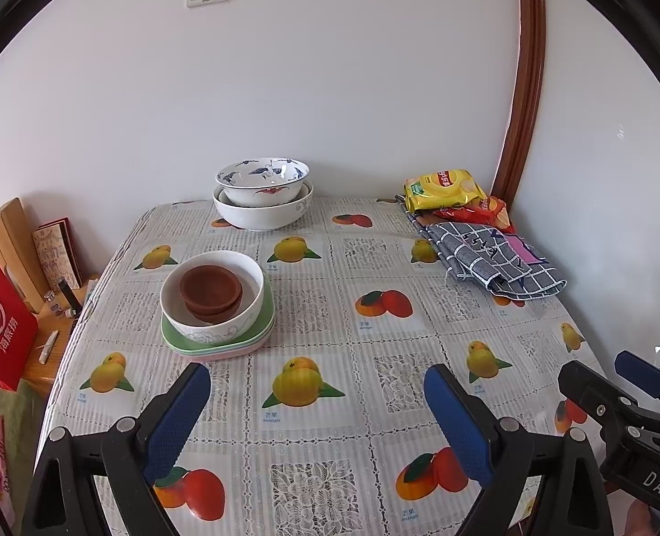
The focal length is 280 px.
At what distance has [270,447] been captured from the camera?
22.3cm

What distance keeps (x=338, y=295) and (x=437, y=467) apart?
0.863 feet

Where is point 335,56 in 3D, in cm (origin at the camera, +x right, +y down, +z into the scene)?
(1.9, -46.3, 47.8)

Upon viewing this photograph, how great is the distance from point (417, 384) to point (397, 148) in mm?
550

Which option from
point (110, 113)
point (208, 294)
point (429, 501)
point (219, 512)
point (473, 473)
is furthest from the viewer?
point (110, 113)

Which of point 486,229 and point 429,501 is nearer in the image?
point 429,501

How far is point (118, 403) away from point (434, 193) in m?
0.665

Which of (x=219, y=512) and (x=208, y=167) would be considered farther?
(x=208, y=167)

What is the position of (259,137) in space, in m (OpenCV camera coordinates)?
(-0.154, -0.295, 0.559)

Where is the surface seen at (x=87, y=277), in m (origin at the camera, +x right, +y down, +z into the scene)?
(-0.739, 0.012, 0.612)

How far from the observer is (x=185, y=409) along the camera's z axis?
80 millimetres

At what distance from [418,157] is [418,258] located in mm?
317

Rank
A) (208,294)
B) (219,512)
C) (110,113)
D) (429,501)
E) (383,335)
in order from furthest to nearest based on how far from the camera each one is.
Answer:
(110,113) > (383,335) > (208,294) > (429,501) > (219,512)

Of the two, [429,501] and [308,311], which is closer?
[429,501]

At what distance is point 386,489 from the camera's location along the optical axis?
0.196 metres

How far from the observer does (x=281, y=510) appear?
0.174 m

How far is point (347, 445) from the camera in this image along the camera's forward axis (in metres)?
0.232

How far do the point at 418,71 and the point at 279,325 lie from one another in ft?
2.079

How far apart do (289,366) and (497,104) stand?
0.821 metres

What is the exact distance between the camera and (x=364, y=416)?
0.849ft

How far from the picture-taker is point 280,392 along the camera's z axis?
27.3cm

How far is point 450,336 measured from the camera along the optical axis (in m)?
0.353

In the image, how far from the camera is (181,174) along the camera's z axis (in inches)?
22.21
